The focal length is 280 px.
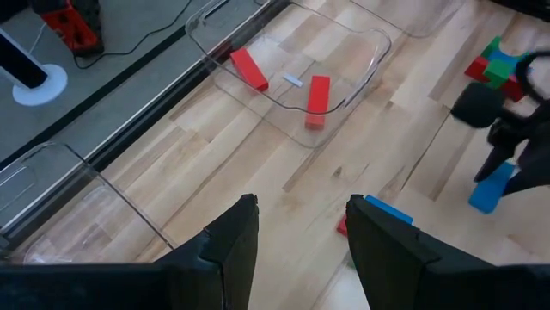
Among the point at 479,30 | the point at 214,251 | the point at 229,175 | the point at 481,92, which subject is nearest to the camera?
the point at 214,251

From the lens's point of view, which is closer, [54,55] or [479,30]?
[479,30]

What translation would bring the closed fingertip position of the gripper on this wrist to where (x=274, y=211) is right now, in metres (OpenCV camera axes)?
(-0.014, 0.053, 0.265)

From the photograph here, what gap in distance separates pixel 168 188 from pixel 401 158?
33.7 centimetres

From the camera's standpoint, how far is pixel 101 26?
1.798 meters

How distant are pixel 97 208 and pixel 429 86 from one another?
537 millimetres

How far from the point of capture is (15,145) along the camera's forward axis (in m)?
1.445

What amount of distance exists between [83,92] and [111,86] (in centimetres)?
15.5

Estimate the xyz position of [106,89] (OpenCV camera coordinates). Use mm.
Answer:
(-978, -385, 1575)

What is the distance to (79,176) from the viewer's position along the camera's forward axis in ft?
1.298

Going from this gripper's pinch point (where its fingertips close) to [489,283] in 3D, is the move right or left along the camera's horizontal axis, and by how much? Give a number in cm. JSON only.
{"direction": "right", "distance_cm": 2.2}

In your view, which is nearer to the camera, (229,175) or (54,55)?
(229,175)

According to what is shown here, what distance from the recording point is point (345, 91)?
17.88 inches

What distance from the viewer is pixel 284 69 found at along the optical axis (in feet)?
1.573

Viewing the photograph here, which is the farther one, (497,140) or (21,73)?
(21,73)

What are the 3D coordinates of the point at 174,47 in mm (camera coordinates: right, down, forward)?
(-631, -669, 1689)

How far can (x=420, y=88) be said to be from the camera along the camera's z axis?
0.450 meters

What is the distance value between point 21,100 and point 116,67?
53.4 cm

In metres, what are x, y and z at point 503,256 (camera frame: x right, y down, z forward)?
(0.276, 0.120, 0.337)

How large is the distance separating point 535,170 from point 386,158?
0.524 ft

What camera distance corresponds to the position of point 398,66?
1.547 ft

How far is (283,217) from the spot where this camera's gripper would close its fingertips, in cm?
26.8

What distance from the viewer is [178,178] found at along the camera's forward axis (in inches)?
15.78

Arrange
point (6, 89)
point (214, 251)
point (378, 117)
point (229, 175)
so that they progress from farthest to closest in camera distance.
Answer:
point (6, 89), point (378, 117), point (229, 175), point (214, 251)

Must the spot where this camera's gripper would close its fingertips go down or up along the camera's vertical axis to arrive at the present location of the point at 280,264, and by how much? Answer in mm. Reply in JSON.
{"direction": "down", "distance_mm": 114}

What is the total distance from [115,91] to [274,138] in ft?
4.924

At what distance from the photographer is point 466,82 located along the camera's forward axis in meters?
0.451
